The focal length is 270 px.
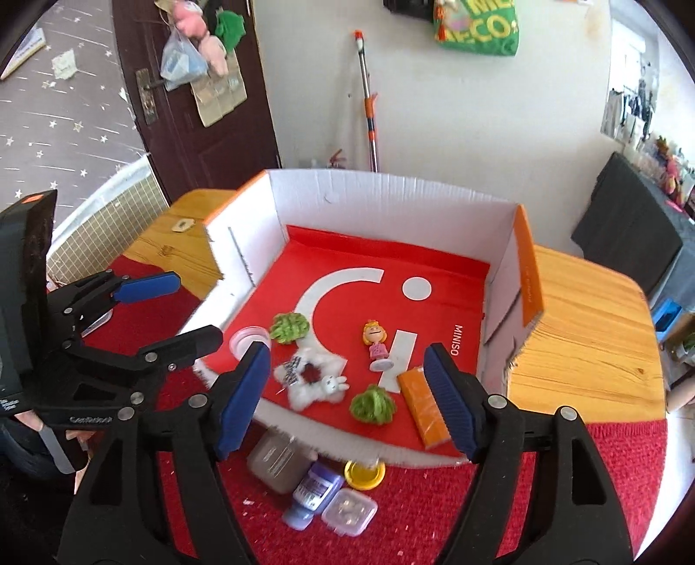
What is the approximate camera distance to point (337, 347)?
235 millimetres

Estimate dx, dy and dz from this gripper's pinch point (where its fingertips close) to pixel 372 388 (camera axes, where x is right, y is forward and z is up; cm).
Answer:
(1.7, 5.1, -3.6)

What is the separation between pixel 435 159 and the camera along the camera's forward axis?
1080mm

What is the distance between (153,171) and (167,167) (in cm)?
6.7

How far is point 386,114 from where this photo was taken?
100.6 centimetres

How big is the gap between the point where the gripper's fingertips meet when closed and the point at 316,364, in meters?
0.088

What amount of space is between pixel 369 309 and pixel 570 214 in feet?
3.984

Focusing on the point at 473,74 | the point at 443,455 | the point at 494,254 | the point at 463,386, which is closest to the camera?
the point at 463,386

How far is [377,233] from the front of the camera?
0.912 feet

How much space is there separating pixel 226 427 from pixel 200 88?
1.268 meters

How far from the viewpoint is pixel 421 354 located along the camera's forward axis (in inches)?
8.70

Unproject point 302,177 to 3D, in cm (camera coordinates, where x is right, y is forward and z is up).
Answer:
(-4.5, 25.9, 11.1)

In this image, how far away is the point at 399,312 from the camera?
9.92 inches

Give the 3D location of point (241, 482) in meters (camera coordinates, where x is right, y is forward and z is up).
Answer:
(-0.083, 0.160, -0.156)

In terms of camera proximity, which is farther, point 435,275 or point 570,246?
point 570,246

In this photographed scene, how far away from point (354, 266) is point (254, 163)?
4.321 feet

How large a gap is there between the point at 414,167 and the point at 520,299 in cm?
117.0

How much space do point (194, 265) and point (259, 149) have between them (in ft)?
4.019

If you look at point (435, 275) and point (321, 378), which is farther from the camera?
point (435, 275)

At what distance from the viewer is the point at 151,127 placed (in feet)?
2.302

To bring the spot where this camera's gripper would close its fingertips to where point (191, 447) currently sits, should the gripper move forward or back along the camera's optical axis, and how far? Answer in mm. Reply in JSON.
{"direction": "back", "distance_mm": 74}

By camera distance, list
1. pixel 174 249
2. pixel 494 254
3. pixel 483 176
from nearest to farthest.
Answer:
pixel 494 254, pixel 174 249, pixel 483 176

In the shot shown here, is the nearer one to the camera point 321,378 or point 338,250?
point 321,378

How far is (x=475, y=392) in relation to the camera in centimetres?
7.9

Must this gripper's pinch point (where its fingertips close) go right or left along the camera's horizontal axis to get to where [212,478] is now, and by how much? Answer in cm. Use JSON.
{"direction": "left", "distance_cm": 3.3}

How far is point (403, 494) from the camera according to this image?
0.488 feet

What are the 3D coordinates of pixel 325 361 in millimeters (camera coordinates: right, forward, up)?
(-16, 212, -61)
